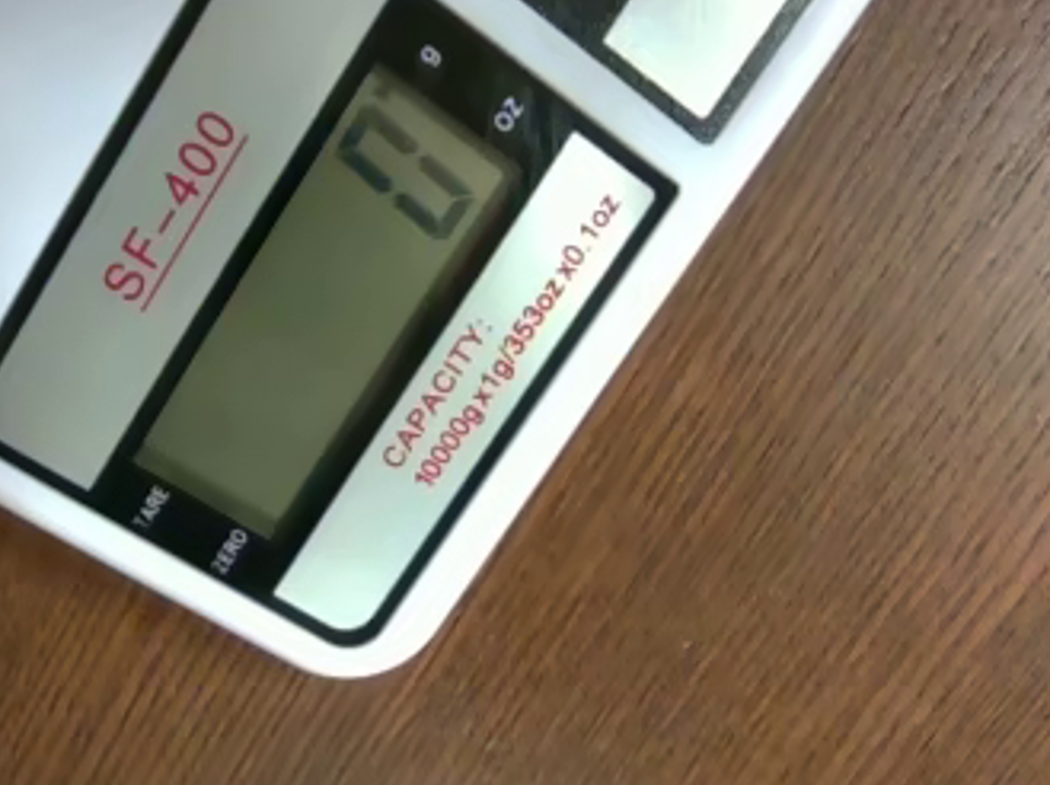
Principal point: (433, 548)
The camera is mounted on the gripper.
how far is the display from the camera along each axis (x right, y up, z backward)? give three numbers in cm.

(-0.4, 3.9, -11.7)

